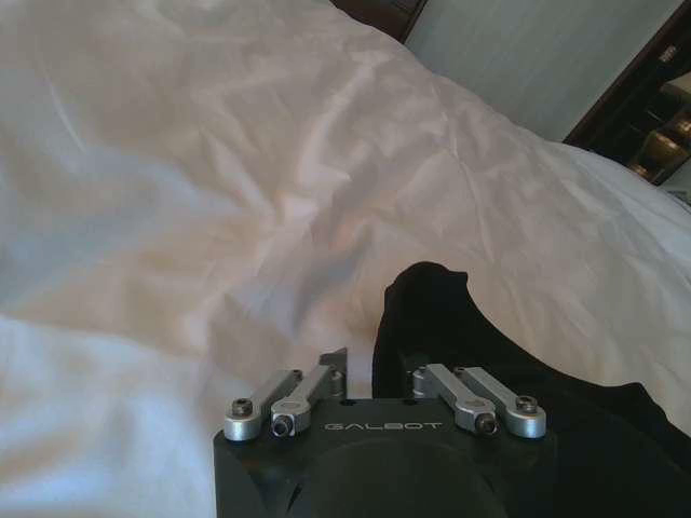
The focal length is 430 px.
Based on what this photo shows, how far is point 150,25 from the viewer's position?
38.8 centimetres

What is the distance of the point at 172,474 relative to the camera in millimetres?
146

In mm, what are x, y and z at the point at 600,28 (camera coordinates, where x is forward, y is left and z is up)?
(2980, -1791, 1669)

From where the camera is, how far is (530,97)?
327.0 centimetres

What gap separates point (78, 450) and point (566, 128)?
3907mm

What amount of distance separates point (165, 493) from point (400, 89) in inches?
30.88

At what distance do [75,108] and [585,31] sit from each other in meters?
3.67

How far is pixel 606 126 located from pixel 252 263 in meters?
3.72

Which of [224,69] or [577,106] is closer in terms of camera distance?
[224,69]

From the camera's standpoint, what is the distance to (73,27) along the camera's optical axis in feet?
0.97

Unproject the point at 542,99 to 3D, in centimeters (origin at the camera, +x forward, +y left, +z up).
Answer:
(327.5, -151.3, 127.9)

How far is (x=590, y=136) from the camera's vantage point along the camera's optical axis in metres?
3.25

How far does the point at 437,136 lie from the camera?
66.8cm

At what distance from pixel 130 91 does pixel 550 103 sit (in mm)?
3637

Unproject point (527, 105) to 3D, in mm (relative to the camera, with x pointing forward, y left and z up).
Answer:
(3302, -1407, 1247)

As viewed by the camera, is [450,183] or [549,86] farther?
[549,86]

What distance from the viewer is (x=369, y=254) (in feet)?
0.98

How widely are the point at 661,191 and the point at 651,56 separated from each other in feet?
8.13

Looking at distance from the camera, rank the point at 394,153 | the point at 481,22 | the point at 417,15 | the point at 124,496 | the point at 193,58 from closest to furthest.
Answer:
the point at 124,496 → the point at 193,58 → the point at 394,153 → the point at 417,15 → the point at 481,22

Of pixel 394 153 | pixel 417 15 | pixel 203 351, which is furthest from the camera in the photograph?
pixel 417 15

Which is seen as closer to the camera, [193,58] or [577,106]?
[193,58]

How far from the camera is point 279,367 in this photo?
19.3 centimetres

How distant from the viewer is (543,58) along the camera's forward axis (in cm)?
310.8
